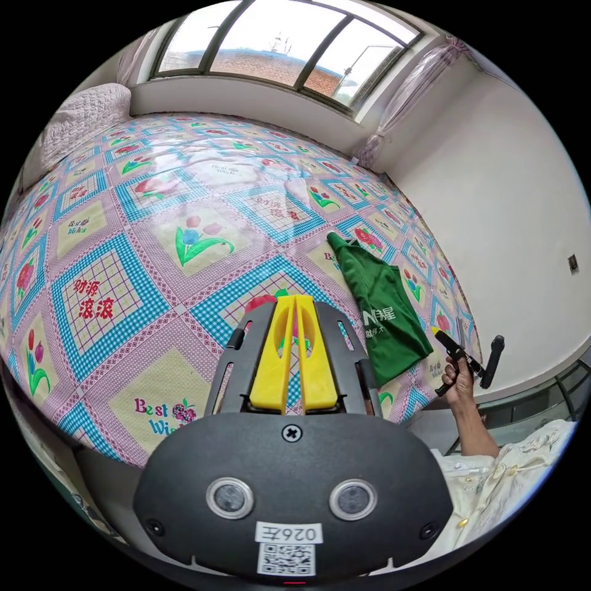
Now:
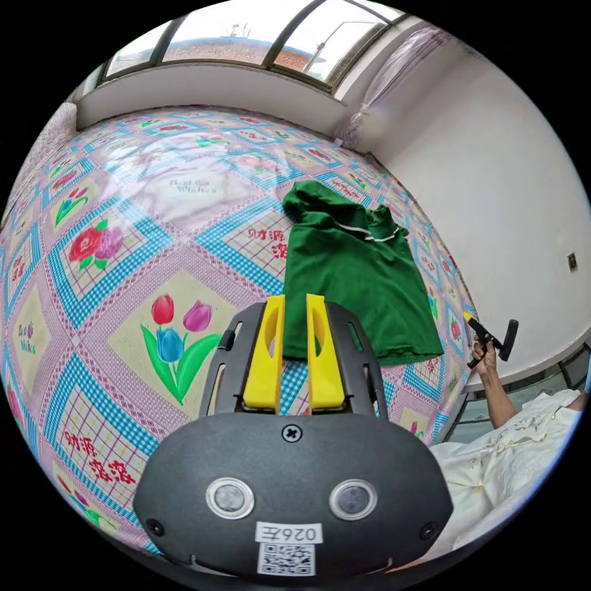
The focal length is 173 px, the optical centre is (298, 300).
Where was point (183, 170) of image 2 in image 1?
[220, 160]
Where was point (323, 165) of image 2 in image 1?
[331, 174]
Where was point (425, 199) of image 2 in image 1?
[429, 214]
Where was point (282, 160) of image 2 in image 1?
[295, 165]
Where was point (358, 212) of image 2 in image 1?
moved
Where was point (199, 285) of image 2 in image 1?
[224, 215]
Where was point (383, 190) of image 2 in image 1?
[387, 202]
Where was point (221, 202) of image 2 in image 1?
[246, 183]
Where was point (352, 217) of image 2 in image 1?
moved
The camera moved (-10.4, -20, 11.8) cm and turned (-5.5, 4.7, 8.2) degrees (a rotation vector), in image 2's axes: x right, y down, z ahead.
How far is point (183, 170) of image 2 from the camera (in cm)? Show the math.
Same point in image 1: (220, 160)
Lens distortion: too large to triangulate
Depth: about 31.3 cm
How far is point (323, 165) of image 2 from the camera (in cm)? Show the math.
Same point in image 1: (331, 174)
Lens distortion: too large to triangulate
Depth: about 67.4 cm
